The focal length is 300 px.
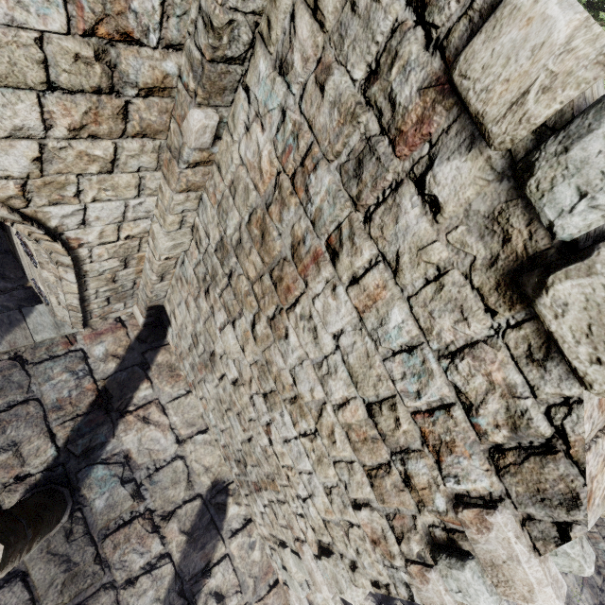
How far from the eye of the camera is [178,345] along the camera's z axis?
6.03m

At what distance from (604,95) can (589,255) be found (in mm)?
536

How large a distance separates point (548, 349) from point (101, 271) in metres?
5.29

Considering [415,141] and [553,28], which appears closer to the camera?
[553,28]

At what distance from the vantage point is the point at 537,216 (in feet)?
4.24

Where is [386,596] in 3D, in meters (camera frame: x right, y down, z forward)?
(1.81, 6.37, 6.55)

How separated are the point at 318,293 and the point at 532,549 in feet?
6.72

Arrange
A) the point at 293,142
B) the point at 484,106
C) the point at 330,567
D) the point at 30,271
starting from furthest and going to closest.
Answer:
the point at 30,271, the point at 330,567, the point at 293,142, the point at 484,106

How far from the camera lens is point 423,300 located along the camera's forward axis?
1.82 meters

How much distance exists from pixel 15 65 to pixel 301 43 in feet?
6.30

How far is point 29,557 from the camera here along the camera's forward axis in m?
4.48

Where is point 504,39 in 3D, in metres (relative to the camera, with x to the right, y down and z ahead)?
(0.78, -1.02, 1.17)

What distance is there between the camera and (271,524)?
515cm

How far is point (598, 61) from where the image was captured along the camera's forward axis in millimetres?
990

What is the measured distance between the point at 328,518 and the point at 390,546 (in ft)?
3.06

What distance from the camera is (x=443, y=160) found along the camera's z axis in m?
1.53

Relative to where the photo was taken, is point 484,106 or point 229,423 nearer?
point 484,106

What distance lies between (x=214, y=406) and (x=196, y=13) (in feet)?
17.1

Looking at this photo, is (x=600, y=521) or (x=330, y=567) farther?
(x=600, y=521)

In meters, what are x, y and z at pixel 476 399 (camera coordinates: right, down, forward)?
(0.99, 0.55, 1.72)

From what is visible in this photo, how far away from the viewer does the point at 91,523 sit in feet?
16.2

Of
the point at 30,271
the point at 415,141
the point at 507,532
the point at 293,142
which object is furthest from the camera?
the point at 30,271

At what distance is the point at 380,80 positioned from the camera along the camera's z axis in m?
1.68
